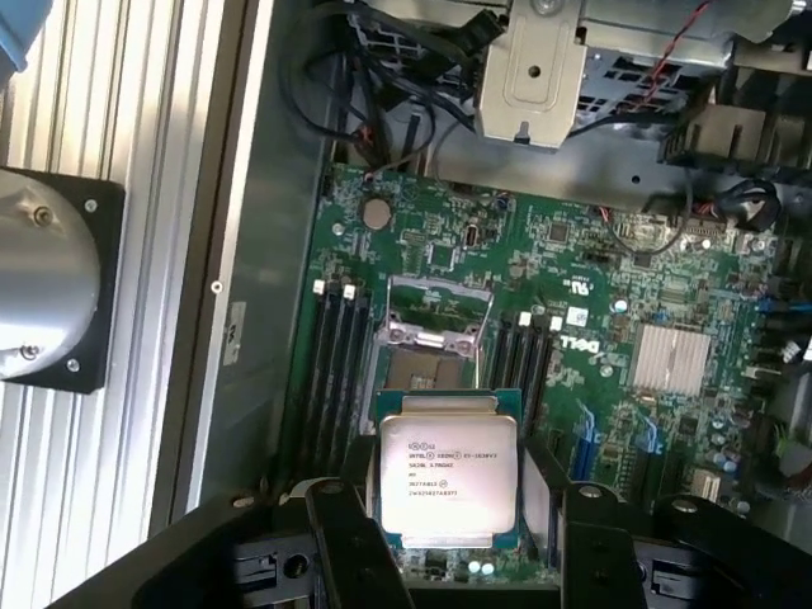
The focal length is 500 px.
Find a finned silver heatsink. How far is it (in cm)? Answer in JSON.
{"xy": [669, 355], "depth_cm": 32.0}
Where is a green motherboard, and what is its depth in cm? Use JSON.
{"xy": [551, 265], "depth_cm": 33.3}
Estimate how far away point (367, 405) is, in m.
0.342
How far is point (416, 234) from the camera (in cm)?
33.7
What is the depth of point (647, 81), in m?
0.273
